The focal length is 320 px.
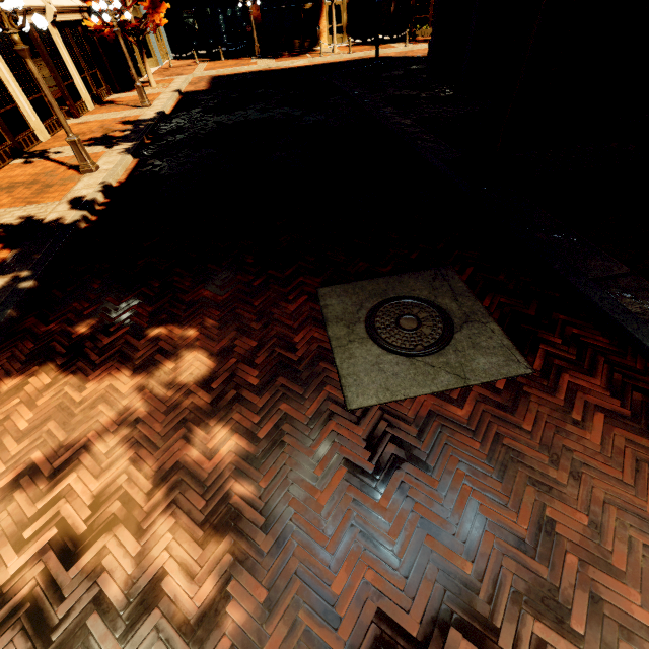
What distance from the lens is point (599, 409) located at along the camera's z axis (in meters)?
3.13

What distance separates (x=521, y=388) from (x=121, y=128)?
15530 mm

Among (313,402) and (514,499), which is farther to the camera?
(313,402)

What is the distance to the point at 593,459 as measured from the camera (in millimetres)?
2811

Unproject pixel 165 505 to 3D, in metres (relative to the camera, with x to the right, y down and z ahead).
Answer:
(-1.38, 1.57, 2.82)

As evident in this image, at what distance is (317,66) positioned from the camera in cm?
2034

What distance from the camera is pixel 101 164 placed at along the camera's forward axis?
9258 mm

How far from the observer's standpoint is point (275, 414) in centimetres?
337

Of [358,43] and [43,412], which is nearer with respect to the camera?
[43,412]

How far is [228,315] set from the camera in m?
4.50

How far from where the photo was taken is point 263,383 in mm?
3648

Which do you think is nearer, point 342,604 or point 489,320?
point 342,604

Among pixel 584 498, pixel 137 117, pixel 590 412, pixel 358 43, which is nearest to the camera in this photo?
pixel 584 498

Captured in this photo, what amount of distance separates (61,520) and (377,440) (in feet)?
9.37

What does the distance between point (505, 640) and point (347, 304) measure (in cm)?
341

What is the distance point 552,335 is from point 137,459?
15.4 ft

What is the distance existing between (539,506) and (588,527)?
328 mm

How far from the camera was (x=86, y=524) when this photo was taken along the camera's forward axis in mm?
2766

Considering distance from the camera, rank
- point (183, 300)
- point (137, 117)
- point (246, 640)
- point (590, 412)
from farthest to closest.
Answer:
point (137, 117), point (183, 300), point (590, 412), point (246, 640)

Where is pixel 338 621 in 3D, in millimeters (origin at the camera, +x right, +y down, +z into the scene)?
(94, 2026, 2217)

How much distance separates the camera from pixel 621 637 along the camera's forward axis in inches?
81.0

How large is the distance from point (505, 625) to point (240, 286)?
4.53 metres

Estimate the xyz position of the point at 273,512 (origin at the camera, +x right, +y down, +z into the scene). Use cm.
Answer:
(-43, 158, 272)
